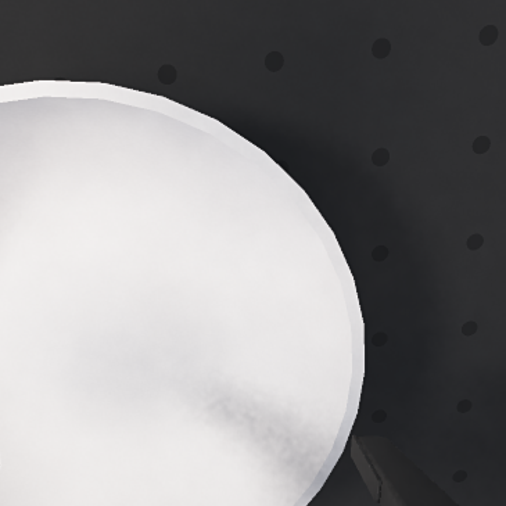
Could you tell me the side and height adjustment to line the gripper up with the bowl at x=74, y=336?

Left 3 cm and up 1 cm

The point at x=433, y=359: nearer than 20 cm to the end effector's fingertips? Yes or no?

Yes

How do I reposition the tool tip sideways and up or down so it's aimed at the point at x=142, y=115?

Left 1 cm and up 7 cm

